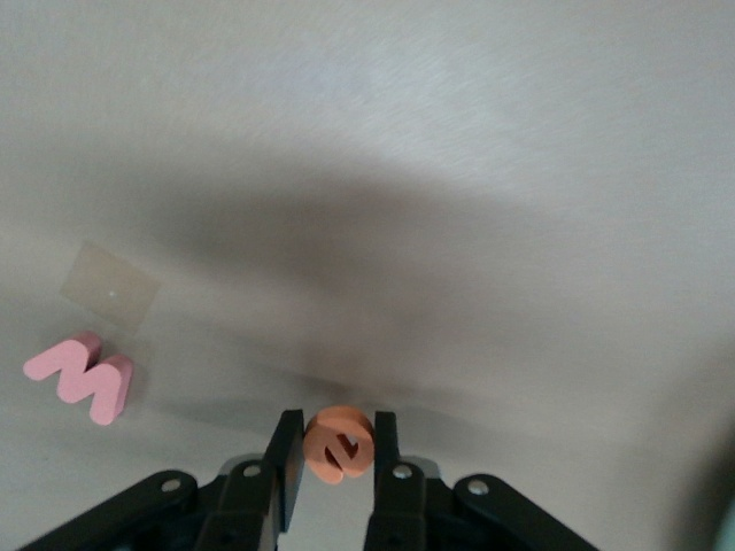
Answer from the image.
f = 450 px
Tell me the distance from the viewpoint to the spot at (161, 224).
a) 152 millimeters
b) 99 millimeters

a

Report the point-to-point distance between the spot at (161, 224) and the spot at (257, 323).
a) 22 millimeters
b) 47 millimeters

b

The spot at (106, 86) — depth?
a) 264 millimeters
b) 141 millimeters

b

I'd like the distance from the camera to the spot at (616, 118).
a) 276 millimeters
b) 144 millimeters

b

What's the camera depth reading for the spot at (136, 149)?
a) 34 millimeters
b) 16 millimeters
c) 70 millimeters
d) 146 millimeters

d

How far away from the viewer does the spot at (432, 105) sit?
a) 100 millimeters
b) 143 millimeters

b

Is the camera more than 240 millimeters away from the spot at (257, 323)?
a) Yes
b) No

b

